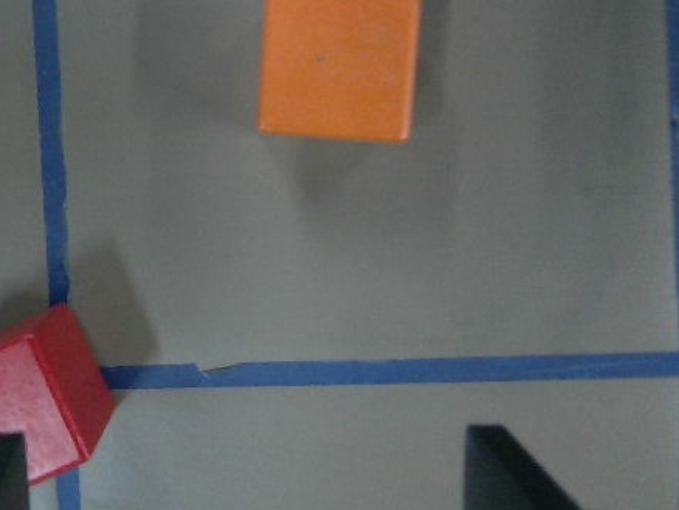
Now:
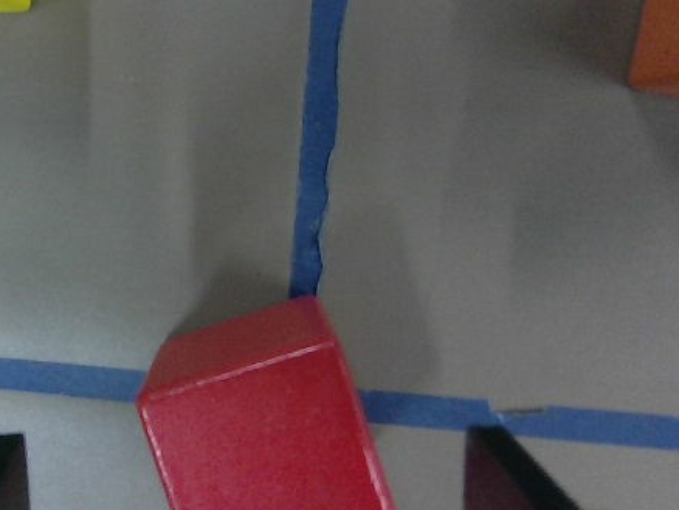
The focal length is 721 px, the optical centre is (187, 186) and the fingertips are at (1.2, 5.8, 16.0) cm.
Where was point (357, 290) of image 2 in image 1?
[95, 296]
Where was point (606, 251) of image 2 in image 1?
[260, 249]
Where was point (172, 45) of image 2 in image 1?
out of view
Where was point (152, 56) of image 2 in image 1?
out of view
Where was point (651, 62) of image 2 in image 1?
[270, 115]
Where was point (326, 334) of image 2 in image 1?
[49, 327]
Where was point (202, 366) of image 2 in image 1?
out of view
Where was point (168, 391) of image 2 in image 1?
out of view
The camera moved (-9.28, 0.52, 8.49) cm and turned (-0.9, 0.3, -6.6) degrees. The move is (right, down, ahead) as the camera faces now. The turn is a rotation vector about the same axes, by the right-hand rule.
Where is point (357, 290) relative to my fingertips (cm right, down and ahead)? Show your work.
Same point in image 1: (95, 296)
Lens distortion: small
Corrected for the turn = (95, 296) rotated by (0.9, -0.3, 6.6) degrees = (80, 273)
Shift in x = 80 - 357 = -277 px
Pixels from centre = 80 - 187 = -107 px
Depth = (focal length * move right - pixels from centre * move ahead) / shift = (721 * (-9.28) - (-107) * 8.49) / (-277) = (-6690.88 - (-908.43)) / (-277) = -5782.45 / (-277) = 20.9 cm
Right of the camera = (x - centre x) * depth / focal length = (357 - 187) * 20.9 / 721 = 4.9 cm
Down from the camera = (y - centre y) * depth / focal length = (290 - 186) * 20.9 / 721 = 3.0 cm
Offset = (right, down, depth) - fingertips = (4.9, 3.0, 20.9) - (1.2, 5.8, 16.0) = (3.7, -2.8, 4.9) cm
Would the fingertips close on that exact spot? no
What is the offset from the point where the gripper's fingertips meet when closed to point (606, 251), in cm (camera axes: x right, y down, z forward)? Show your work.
Same point in image 1: (260, 249)
Lens distortion: small
Corrected for the turn = (260, 249) rotated by (0.9, -0.3, 6.6) degrees = (249, 245)
Shift in x = 249 - 606 = -357 px
Pixels from centre = 249 - 187 = 62 px
Depth = (focal length * move right - pixels from centre * move ahead) / shift = (721 * (-9.28) - 62 * 8.49) / (-357) = (-6690.88 - 526.38) / (-357) = -7217.26 / (-357) = 20.2 cm
Right of the camera = (x - centre x) * depth / focal length = (606 - 187) * 20.2 / 721 = 11.7 cm
Down from the camera = (y - centre y) * depth / focal length = (251 - 186) * 20.2 / 721 = 1.8 cm
Offset = (right, down, depth) - fingertips = (11.7, 1.8, 20.2) - (1.2, 5.8, 16.0) = (10.5, -4.0, 4.2) cm
Would the fingertips close on that exact spot? no
